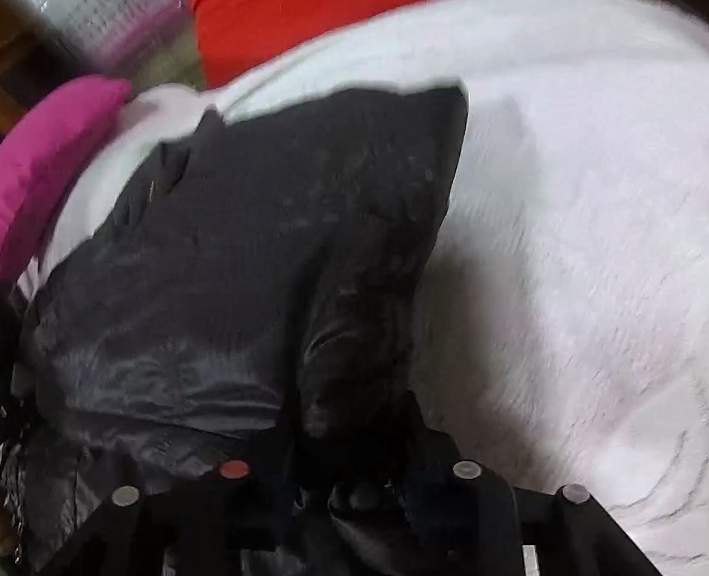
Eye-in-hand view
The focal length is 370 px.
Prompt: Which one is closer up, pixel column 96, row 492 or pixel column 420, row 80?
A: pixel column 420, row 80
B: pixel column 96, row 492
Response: B

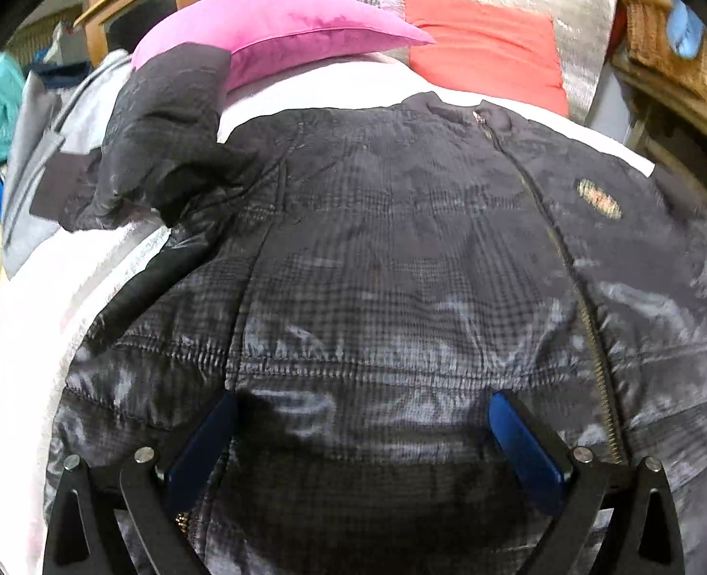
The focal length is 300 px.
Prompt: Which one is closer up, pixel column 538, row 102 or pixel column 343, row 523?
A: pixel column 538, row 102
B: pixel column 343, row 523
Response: B

